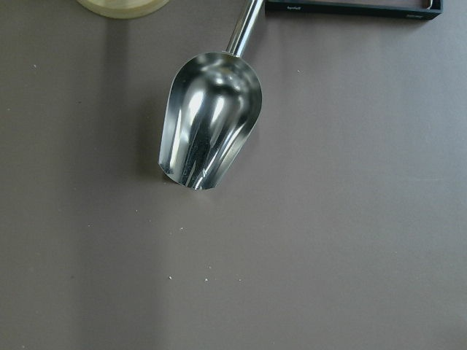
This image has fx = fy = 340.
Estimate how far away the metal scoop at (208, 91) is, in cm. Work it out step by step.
True size ≈ 9.5 cm
Opposite edges: (171, 85), (261, 100)
Apparent size = √((261 - 171)² + (100 - 85)²) = 91 px
Distance from the camera = focal length · true size / apparent size = 340 · 9.5 / 91 = 35.5 cm
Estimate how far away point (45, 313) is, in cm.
36.4
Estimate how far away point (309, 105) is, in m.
0.397
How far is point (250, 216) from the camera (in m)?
0.384
